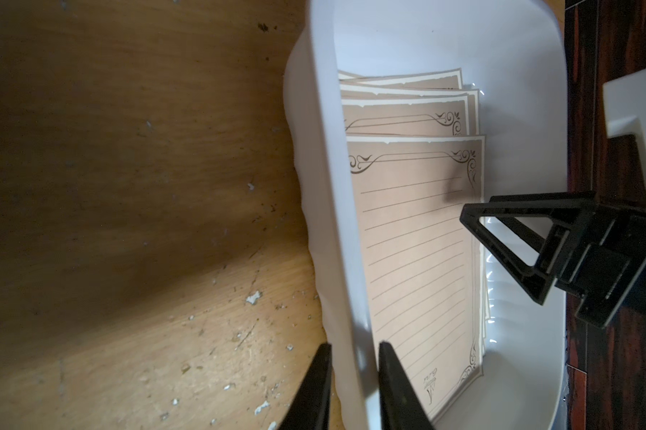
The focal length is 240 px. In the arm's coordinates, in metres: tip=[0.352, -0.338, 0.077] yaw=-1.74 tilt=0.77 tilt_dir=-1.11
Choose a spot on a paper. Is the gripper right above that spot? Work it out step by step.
Paper: at (415, 242)
Going straight down, the gripper lands at: (350, 354)
Error right in the picture ≈ 0.101 m
Error up in the picture ≈ 0.027 m
Picture right, in the arm's axes = (cos(yaw), sin(yaw)) = (cos(-1.74), sin(-1.74)) = (-0.168, -0.986)
Picture up, in the arm's axes = (-sin(yaw), cos(yaw)) = (0.986, -0.168)
Move = error right × picture right + error up × picture up = 0.101 × (-0.168, -0.986) + 0.027 × (0.986, -0.168) = (0.010, -0.104) m
New position = tip + move = (0.352, -0.338) + (0.010, -0.104) = (0.362, -0.442) m
Length of the move = √(0.010² + (-0.104)²) = 0.104 m
Lined up (within 0.02 m)? 0.104 ≥ 0.02, so no
